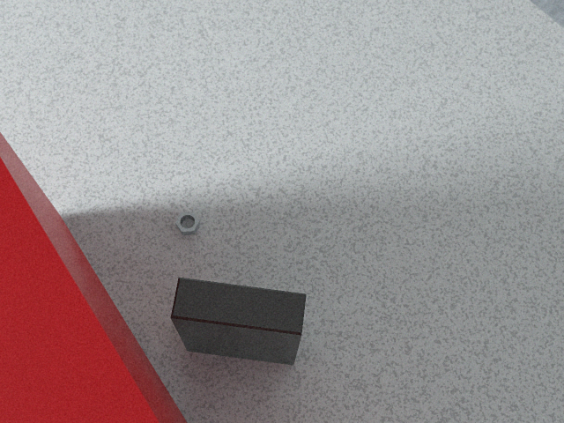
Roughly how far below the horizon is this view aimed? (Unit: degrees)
67
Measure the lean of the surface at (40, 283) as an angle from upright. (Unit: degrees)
90
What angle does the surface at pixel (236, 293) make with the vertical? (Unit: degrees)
90
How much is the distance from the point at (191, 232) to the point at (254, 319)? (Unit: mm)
83
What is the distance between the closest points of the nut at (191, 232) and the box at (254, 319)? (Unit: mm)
39
